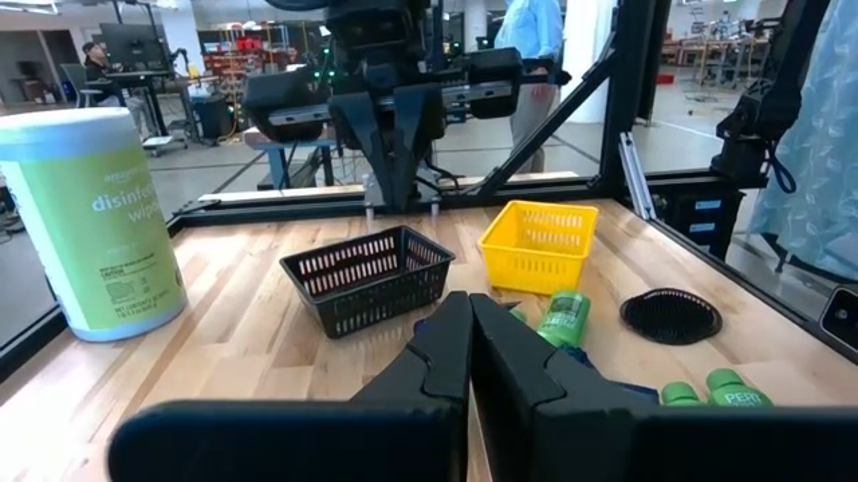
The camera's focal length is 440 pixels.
Which would be closer to the fingertips, the green bottle at pixel (565, 320) or the black basket at pixel (341, 269)?
a. the green bottle b. the black basket

a. the green bottle

need to line the fingers up with the black disc at pixel (668, 315), which way, left or right?
a. right b. left

a. right

What forward advance puts the fingertips level with the black disc at pixel (668, 315)?
a. 39.0 centimeters b. 27.3 centimeters c. 19.1 centimeters d. 13.3 centimeters

b. 27.3 centimeters

